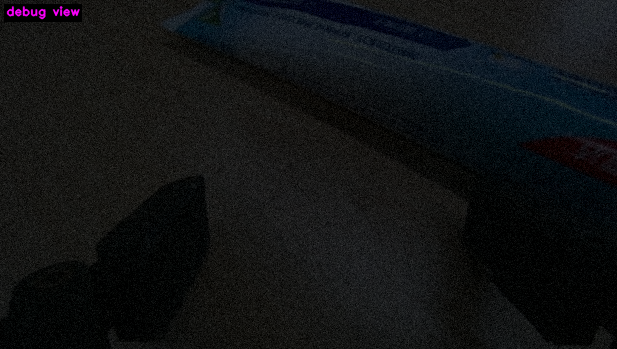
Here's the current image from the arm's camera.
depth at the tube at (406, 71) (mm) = 101
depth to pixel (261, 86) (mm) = 137
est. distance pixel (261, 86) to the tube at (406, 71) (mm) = 63
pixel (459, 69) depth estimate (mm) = 96
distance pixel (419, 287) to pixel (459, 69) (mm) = 68
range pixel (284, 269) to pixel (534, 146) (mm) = 81
